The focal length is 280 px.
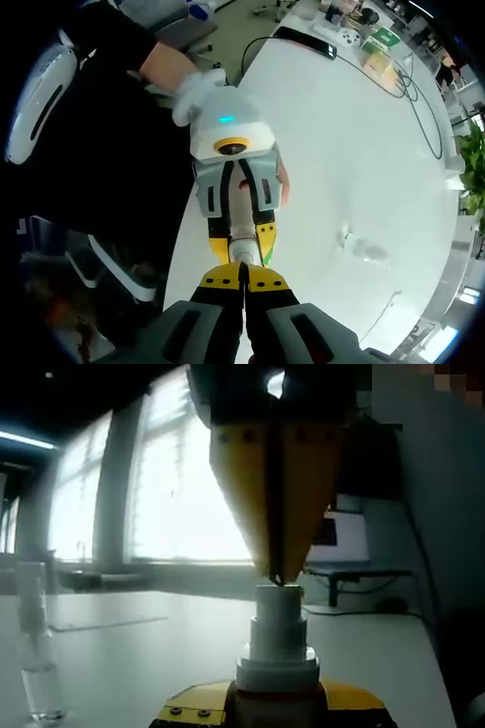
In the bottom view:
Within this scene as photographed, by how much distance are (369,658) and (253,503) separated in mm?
337

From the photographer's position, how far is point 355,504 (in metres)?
1.183

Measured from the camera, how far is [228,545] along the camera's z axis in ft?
5.631

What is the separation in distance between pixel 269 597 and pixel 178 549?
1.901 metres

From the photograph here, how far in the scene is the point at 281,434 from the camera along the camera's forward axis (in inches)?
3.51

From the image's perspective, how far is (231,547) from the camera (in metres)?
1.705

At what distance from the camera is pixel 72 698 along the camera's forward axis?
18.7 centimetres

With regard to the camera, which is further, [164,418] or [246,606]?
[164,418]

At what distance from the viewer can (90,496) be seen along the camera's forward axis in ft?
9.191

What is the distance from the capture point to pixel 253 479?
3.55 inches

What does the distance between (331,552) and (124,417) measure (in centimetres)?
274.9

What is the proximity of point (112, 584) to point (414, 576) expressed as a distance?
173.4 cm

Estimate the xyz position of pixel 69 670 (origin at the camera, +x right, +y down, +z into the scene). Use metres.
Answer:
(-0.206, 0.140, 0.253)

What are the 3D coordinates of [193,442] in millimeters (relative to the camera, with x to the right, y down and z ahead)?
(-387, -800, 2013)

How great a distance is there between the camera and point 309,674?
0.275 feet

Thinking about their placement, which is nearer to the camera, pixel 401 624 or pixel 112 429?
pixel 401 624

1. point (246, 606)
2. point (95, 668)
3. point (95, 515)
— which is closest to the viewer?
point (95, 668)

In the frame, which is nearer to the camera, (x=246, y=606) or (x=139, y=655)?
(x=139, y=655)

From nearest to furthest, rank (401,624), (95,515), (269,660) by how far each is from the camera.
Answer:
(269,660) → (401,624) → (95,515)

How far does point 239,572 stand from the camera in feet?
5.244

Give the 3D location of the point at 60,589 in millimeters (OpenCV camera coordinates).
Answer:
(-1726, 376, 2173)

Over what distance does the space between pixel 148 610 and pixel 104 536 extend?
206.2 centimetres

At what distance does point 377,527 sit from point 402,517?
12.4 cm
